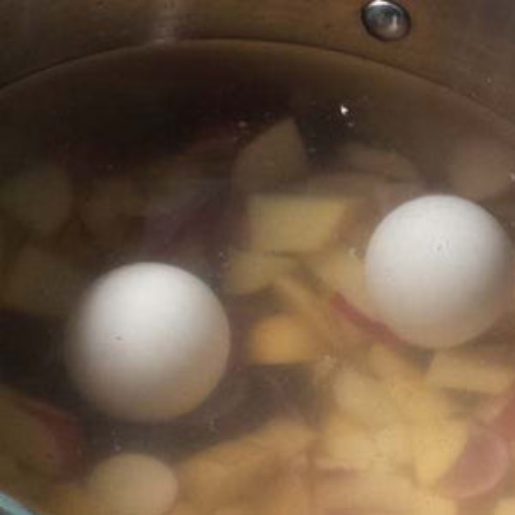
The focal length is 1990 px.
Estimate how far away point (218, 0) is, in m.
0.58
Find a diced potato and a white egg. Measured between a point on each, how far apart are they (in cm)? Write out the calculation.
Diced potato: pixel (297, 222), depth ≈ 56.5 cm
White egg: pixel (148, 342), depth ≈ 50.5 cm
Offset across the image ≈ 4.7 cm
Depth offset = 56.5 − 50.5 = 6.0 cm
Distance = √(offset across the image² + depth offset²) = √(4.7² + 6.0²) = 7.6 cm
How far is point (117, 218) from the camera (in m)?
0.56
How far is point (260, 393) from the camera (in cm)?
53.0
